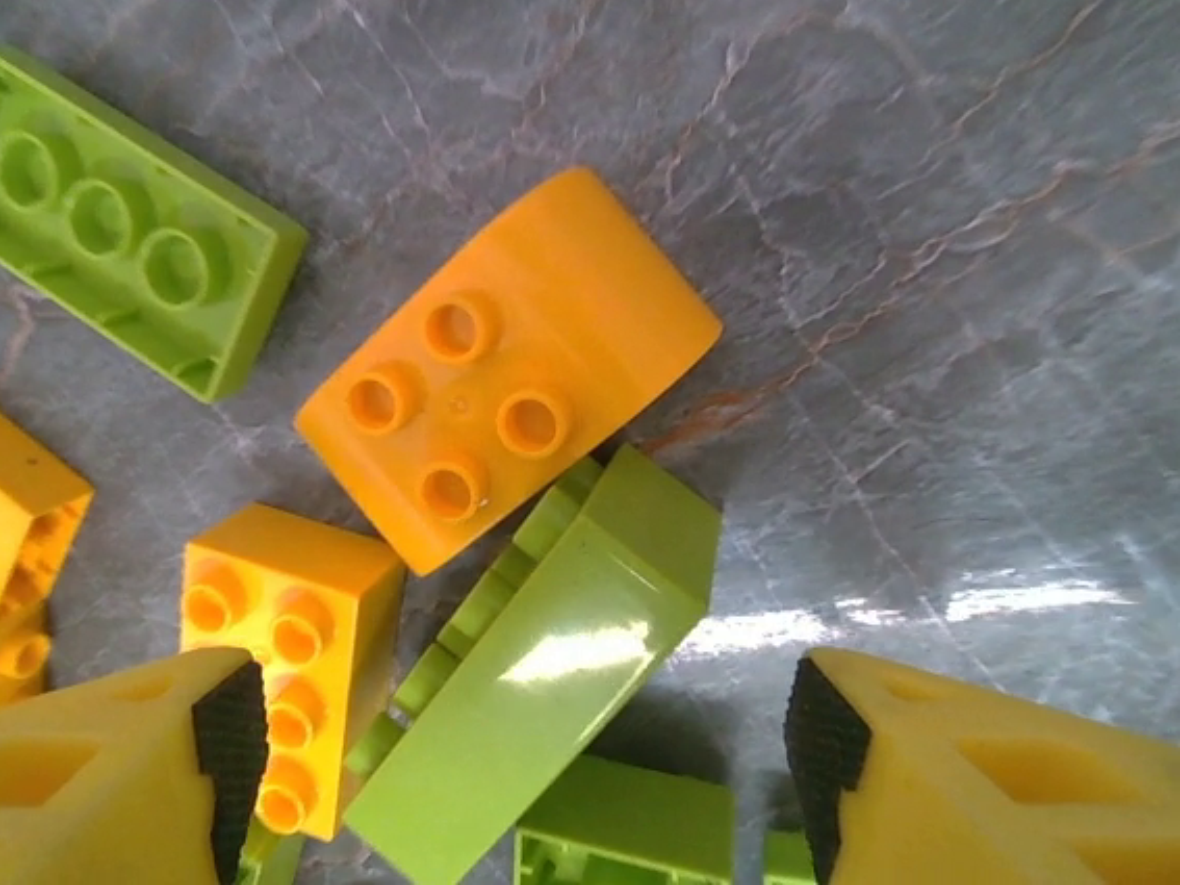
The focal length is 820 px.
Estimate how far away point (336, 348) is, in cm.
13.8
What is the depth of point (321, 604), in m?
0.127
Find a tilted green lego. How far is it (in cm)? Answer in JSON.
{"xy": [546, 688], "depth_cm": 10.4}
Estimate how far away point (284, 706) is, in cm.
12.8
